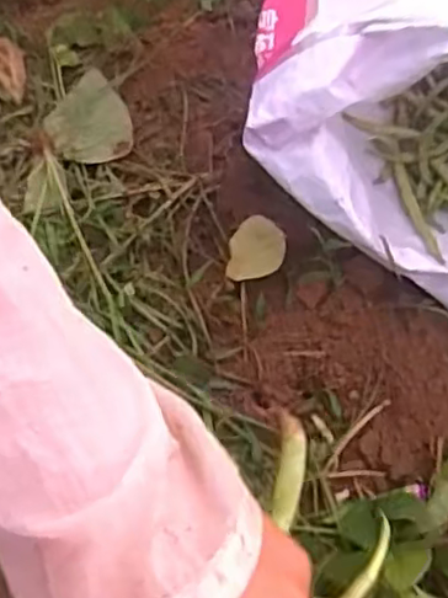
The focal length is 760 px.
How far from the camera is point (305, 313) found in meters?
0.74

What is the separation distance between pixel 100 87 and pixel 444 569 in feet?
1.95

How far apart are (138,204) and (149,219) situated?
0.02 meters

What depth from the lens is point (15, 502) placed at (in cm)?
24.4

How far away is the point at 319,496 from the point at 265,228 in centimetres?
26.9

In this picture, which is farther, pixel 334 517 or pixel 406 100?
pixel 406 100

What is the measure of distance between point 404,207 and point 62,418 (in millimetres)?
540

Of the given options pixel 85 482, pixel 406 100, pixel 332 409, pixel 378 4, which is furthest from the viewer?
pixel 406 100

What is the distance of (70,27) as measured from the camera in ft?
3.02

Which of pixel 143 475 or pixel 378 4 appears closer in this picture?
pixel 143 475

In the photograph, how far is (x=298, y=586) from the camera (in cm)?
26.0

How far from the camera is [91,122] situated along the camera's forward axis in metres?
0.84

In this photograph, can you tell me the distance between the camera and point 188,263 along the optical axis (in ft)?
2.57

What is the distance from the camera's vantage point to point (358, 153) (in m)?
0.76

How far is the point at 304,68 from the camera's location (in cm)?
60.6

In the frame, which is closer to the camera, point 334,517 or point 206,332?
point 334,517

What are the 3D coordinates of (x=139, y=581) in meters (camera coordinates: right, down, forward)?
(-0.027, 0.090, 0.235)

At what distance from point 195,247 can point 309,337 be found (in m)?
0.15

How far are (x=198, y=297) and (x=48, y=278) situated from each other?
488 millimetres

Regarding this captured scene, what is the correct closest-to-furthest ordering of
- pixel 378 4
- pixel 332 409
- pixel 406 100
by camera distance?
pixel 378 4 < pixel 332 409 < pixel 406 100

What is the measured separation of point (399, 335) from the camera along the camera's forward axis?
715mm

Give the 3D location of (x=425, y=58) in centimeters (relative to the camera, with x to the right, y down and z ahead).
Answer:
(14.2, -16.7, 55.6)

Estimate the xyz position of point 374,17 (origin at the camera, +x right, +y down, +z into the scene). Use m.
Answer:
(0.110, -0.203, 0.580)
